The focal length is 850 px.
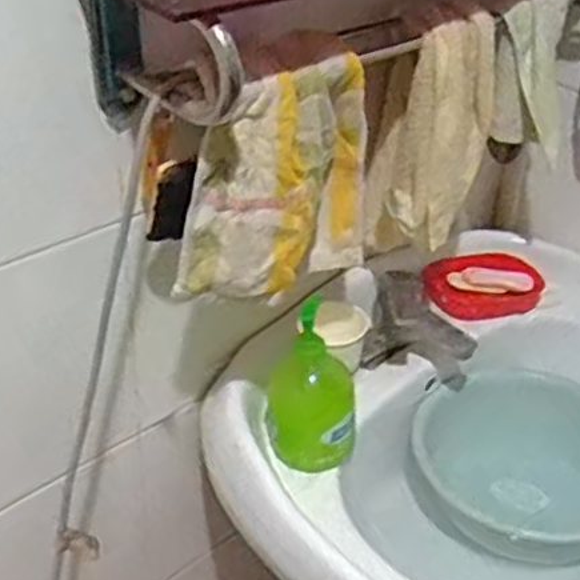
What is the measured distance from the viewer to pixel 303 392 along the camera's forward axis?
810 mm

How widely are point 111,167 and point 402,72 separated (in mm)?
296

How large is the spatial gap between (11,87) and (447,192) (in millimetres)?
407

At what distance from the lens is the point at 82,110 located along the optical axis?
690 millimetres

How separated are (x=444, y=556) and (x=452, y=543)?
0.057 ft

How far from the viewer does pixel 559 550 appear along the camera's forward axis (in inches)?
33.93

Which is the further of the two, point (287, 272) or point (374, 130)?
point (374, 130)

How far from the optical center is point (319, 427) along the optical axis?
2.695 ft

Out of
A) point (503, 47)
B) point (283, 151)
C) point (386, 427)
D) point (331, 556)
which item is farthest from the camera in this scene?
point (386, 427)

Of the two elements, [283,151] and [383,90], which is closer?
[283,151]

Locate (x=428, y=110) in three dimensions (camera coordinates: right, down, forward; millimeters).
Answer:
(128, -166, 763)

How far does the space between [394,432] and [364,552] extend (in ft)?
0.661

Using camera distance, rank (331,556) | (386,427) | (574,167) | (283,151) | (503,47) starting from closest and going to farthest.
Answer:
1. (283,151)
2. (331,556)
3. (503,47)
4. (386,427)
5. (574,167)

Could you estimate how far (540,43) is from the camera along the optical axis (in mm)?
832

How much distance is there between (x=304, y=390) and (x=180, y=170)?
0.258 m

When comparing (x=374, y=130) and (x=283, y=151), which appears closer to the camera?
(x=283, y=151)

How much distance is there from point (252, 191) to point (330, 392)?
0.249m

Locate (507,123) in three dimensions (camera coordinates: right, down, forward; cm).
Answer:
(23.5, -18.0, 89.2)

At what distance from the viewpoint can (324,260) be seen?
79.7 centimetres

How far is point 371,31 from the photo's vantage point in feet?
2.637

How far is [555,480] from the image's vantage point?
0.947 meters

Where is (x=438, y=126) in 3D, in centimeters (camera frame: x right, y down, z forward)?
(13.7, -15.2, 77.1)

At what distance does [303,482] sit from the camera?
0.815 metres
